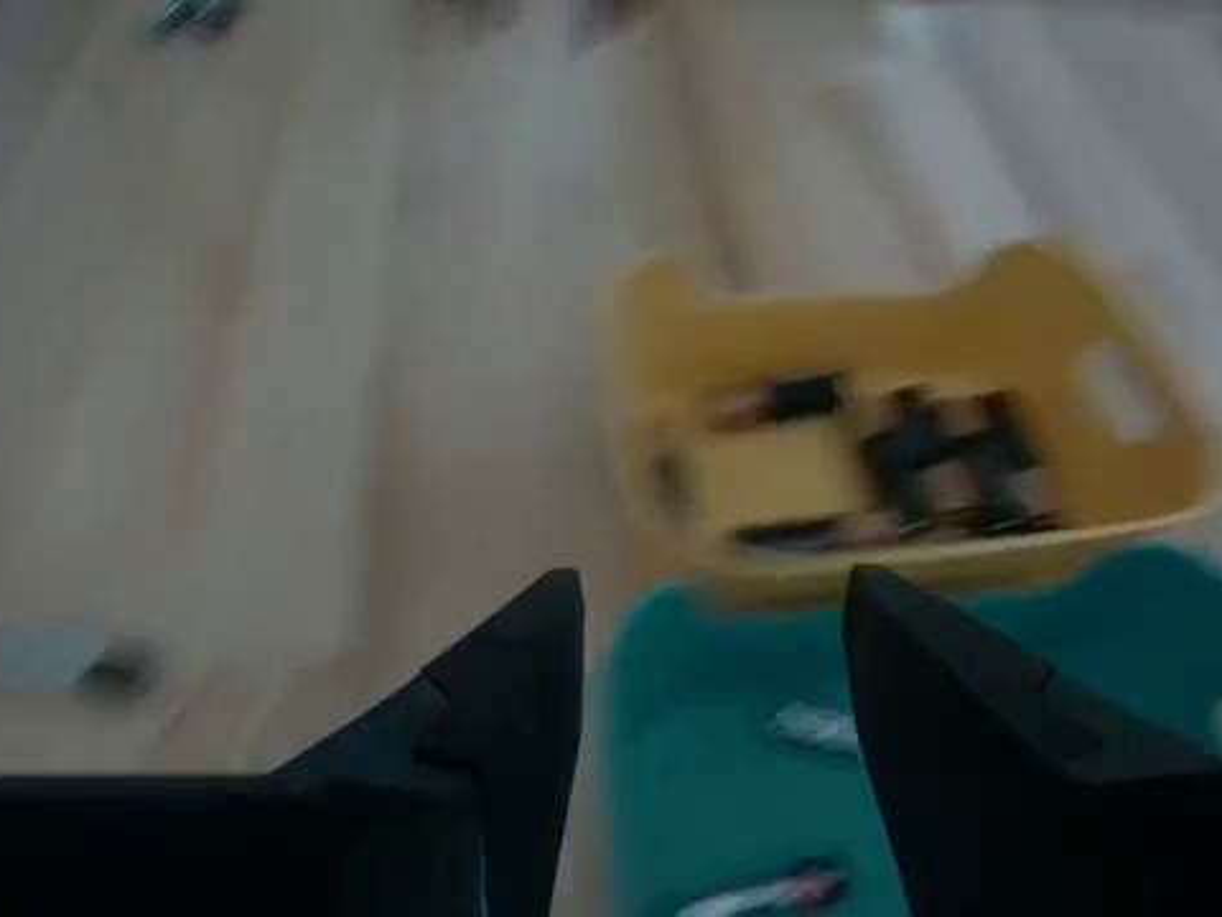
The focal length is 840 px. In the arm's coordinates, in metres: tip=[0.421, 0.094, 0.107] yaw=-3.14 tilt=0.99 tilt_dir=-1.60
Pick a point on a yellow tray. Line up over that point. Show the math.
Yellow tray: pixel (1024, 332)
Going straight down, the gripper lands at: (635, 820)
Error right in the image: about 0.123 m
Error up in the image: about 0.144 m
Image right, in the arm's axes = (cos(yaw), sin(yaw)) = (cos(-3.14), sin(-3.14)) = (-1.000, -0.002)
Image up, in the arm's axes = (-sin(yaw), cos(yaw)) = (0.002, -1.000)
Move = error right * image right + error up * image up = 0.123 * (-1.000, -0.002) + 0.144 * (0.002, -1.000) = (-0.123, -0.144) m
New position = tip + move = (0.421, 0.094) + (-0.123, -0.144) = (0.298, -0.050) m
Length of the move = sqrt((-0.123)^2 + (-0.144)^2) = 0.189 m
Lined up to begin with (within 0.02 m)? 0.189 >= 0.02, so no
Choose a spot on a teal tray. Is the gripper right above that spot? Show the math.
Teal tray: pixel (734, 806)
Going straight down, the gripper lands at: (635, 820)
Error right in the image: about 0.025 m
Error up in the image: about 0.005 m
Image right, in the arm's axes = (cos(yaw), sin(yaw)) = (cos(-3.14), sin(-3.14)) = (-1.000, -0.002)
Image up, in the arm's axes = (-sin(yaw), cos(yaw)) = (0.002, -1.000)
Move = error right * image right + error up * image up = 0.025 * (-1.000, -0.002) + 0.005 * (0.002, -1.000) = (-0.025, -0.005) m
New position = tip + move = (0.421, 0.094) + (-0.025, -0.005) = (0.396, 0.089) m
Length of the move = sqrt((-0.025)^2 + (-0.005)^2) = 0.025 m
Lined up (within 0.02 m)? 0.025 >= 0.02, so no
